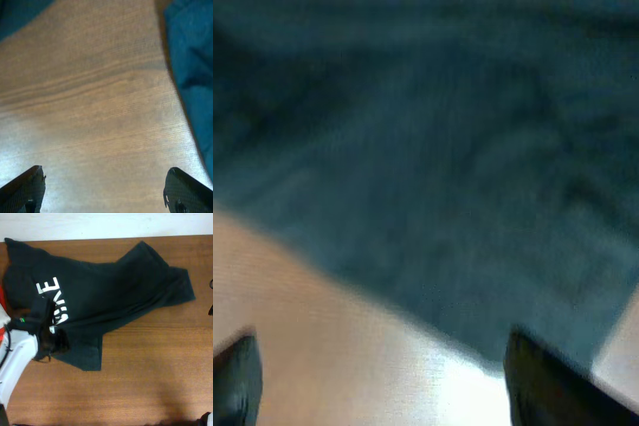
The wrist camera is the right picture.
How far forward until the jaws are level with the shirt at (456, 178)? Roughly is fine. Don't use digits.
eight centimetres
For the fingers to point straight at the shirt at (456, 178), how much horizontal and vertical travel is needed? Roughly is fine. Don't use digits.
right: three centimetres; up: one centimetre
